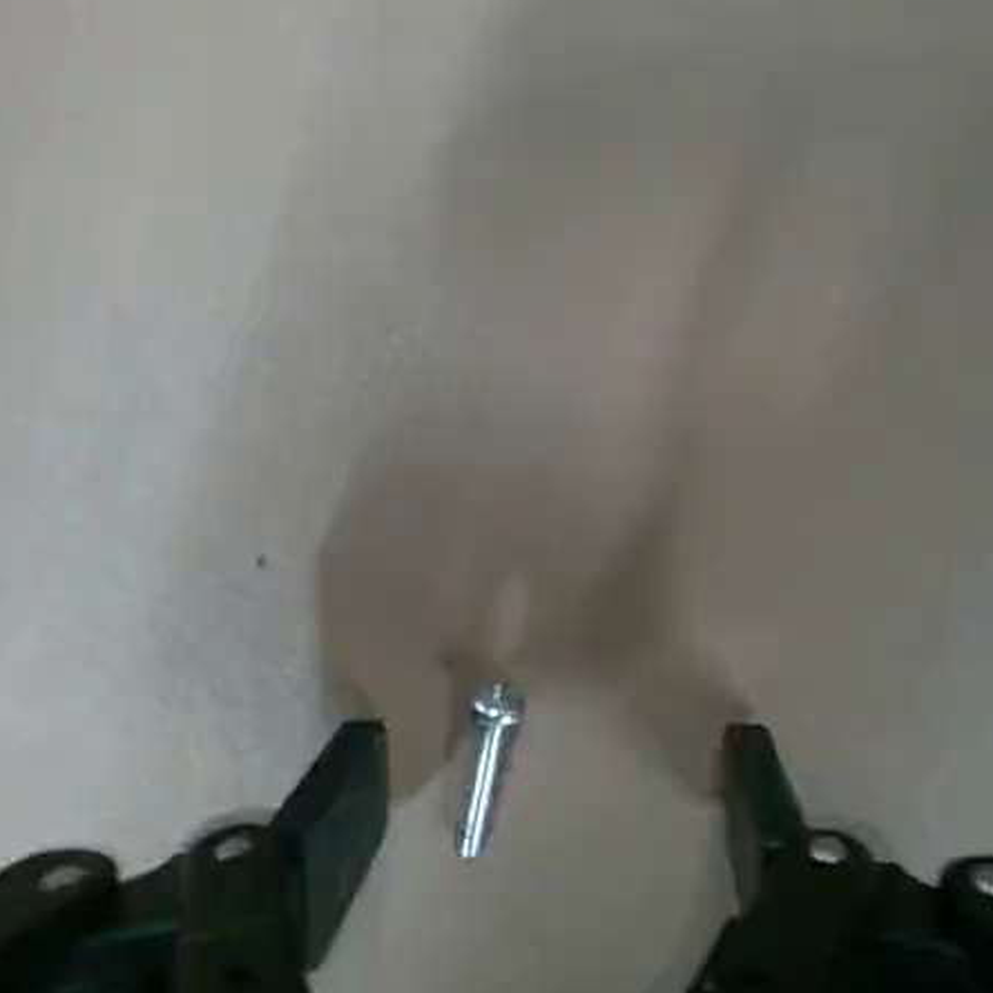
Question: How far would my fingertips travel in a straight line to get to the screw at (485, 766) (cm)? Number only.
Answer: 1.3

